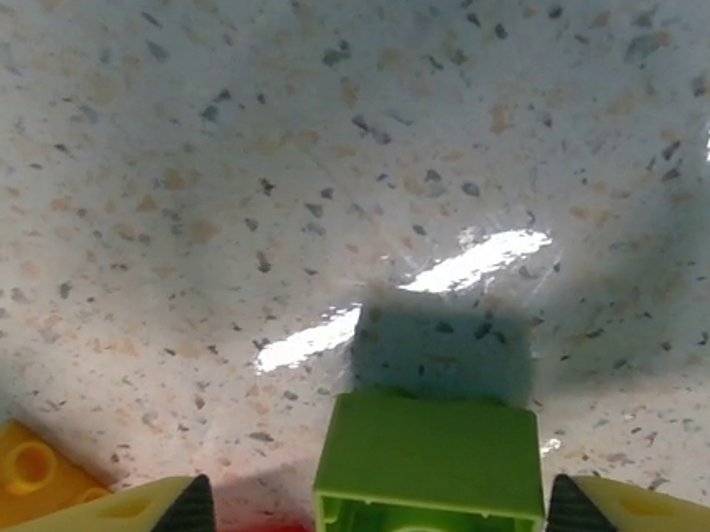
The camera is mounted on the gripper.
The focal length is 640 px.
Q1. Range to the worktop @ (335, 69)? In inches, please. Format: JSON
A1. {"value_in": 3.1}

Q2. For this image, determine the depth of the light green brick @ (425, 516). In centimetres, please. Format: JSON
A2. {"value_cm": 9.2}

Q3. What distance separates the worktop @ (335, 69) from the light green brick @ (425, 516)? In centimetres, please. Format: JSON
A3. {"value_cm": 6.3}

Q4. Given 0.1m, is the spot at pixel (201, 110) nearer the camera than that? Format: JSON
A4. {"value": true}

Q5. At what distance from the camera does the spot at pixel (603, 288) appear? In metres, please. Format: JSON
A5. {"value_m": 0.089}

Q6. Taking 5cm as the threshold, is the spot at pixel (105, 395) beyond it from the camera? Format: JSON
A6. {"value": true}

